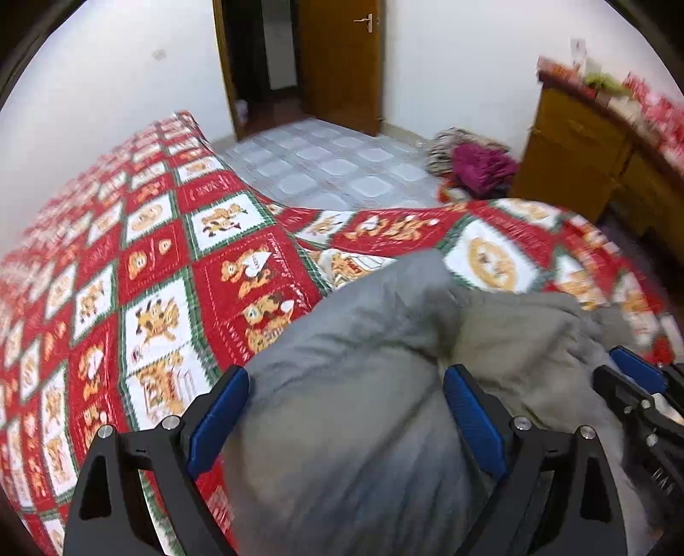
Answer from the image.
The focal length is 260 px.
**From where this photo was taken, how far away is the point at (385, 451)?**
About 86 millimetres

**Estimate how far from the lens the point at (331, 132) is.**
About 1766 millimetres

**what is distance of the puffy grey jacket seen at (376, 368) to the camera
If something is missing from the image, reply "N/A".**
About 111 millimetres

